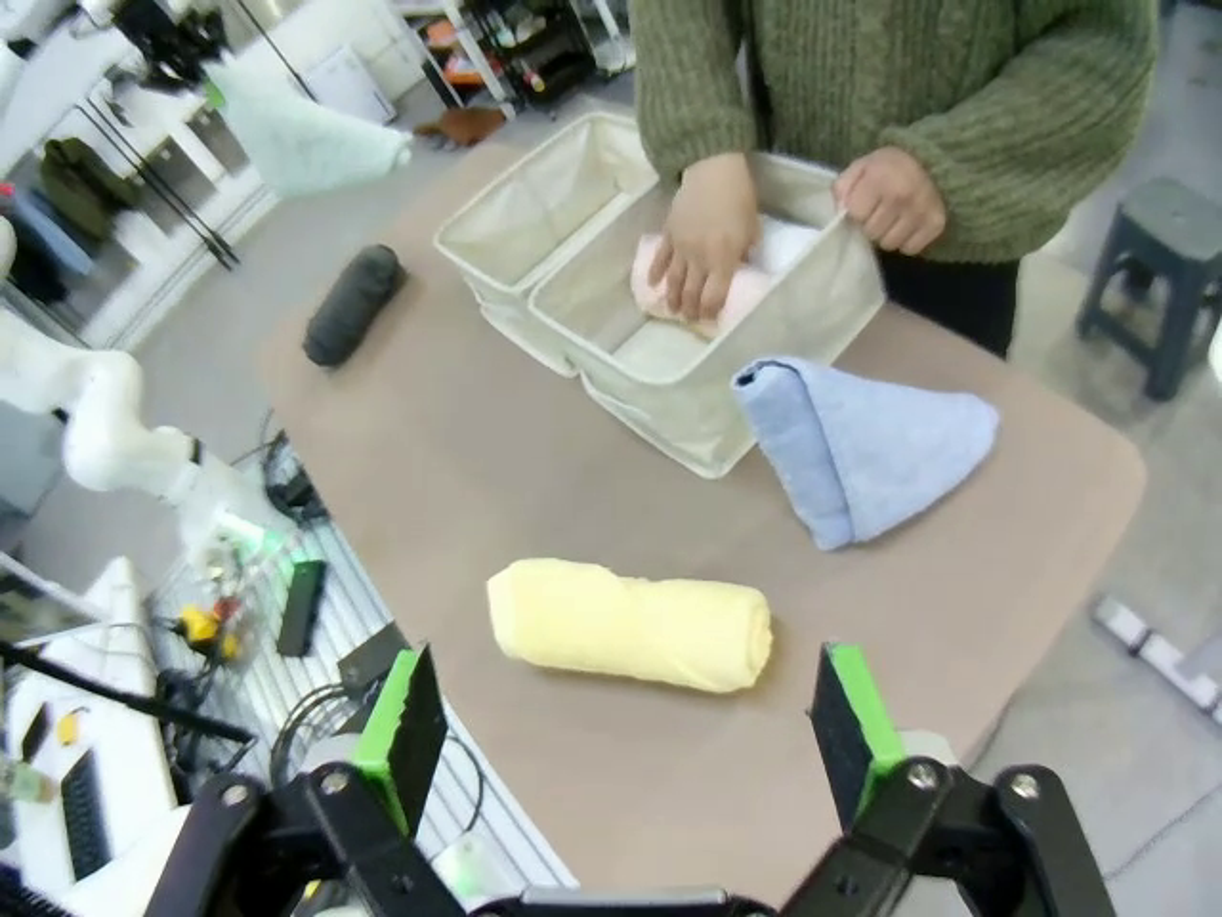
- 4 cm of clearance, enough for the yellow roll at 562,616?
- nope
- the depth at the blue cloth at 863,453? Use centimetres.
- I'd say 48.2 cm.
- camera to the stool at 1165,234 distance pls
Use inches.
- The stool at 1165,234 sits about 42.3 in away.
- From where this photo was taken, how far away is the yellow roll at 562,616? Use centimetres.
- 54.1 cm.
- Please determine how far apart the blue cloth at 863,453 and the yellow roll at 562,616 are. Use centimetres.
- My estimate is 26.4 cm.
